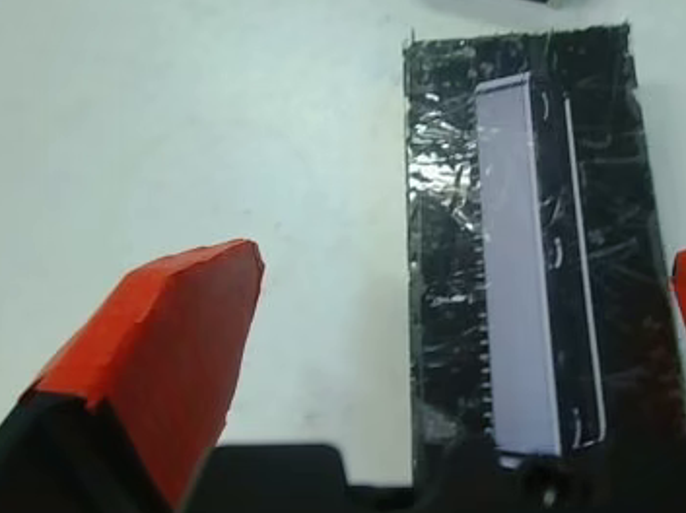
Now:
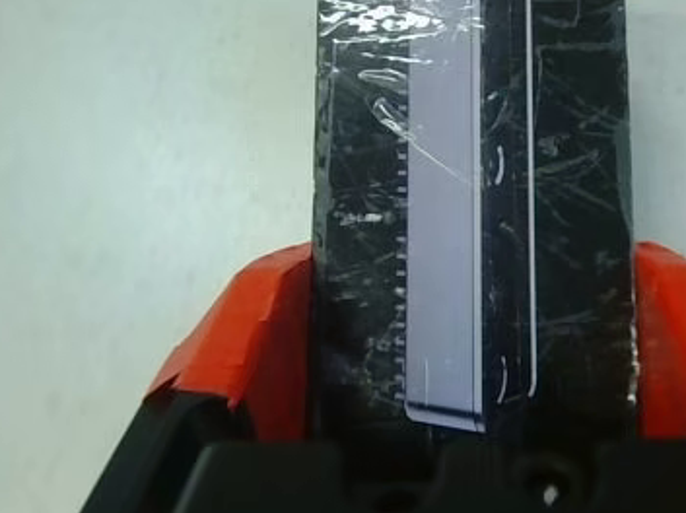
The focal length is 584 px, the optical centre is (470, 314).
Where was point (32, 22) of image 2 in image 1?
out of view
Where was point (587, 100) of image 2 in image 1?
moved
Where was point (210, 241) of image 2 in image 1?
out of view
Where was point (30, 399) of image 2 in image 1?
out of view
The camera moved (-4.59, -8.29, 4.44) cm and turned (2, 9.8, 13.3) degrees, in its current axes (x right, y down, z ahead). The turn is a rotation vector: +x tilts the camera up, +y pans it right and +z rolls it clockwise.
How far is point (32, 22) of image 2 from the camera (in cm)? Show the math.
Same point in image 1: out of view, so can't triangulate
Depth by eye ≈ 14.3 cm
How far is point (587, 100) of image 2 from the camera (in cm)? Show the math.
Same point in image 1: it moved, so can't triangulate
Depth by eye ≈ 11.0 cm
